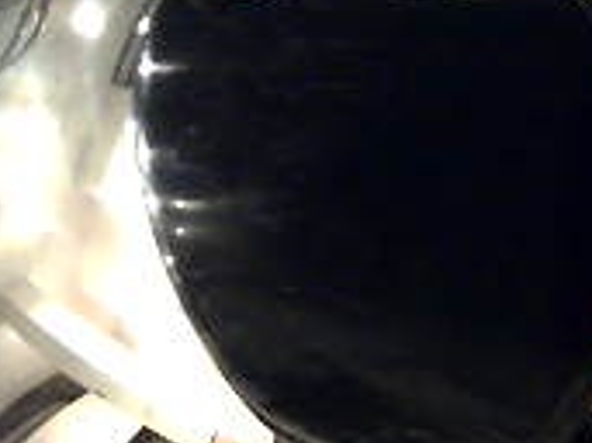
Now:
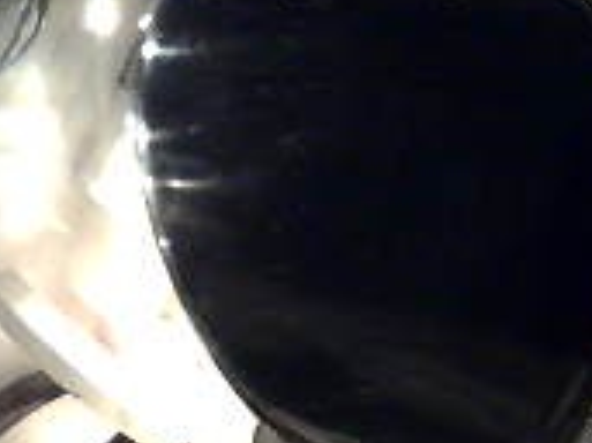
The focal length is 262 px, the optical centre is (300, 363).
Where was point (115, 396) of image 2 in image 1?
[139, 392]
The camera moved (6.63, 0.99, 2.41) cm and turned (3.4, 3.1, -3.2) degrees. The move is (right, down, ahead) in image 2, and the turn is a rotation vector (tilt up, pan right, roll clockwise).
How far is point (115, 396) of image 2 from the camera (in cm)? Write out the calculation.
In image 1: (139, 392)
Lens distortion: too large to triangulate
Depth ≈ 247.5 cm
